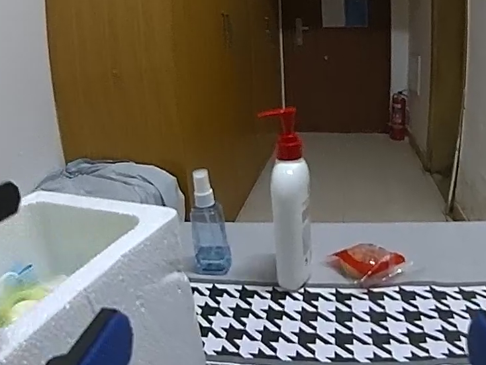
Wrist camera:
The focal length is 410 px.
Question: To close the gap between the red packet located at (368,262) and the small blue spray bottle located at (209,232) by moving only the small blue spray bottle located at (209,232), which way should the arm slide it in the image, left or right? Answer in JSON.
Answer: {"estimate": "right"}

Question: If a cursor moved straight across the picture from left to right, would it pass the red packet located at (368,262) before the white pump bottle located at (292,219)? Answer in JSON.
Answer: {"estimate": "no"}

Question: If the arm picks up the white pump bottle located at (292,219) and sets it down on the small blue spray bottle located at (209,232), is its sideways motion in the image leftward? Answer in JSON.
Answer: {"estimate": "yes"}

